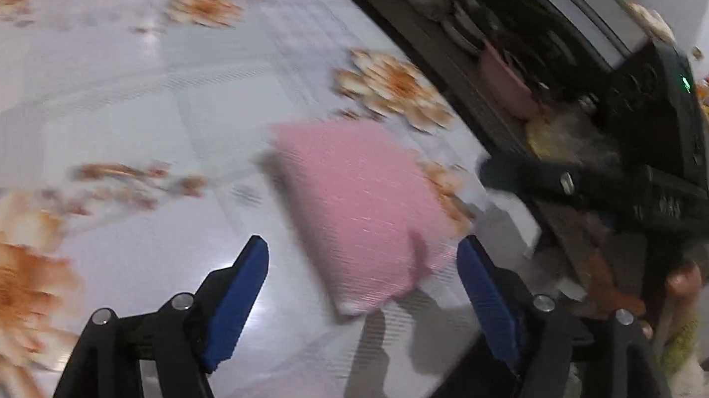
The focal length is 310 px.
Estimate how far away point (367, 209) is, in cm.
15.0
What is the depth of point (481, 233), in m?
0.226
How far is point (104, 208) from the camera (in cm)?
10.8
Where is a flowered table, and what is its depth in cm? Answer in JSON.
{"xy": [111, 90], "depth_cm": 14.1}
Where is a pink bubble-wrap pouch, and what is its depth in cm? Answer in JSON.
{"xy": [359, 199], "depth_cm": 15.1}
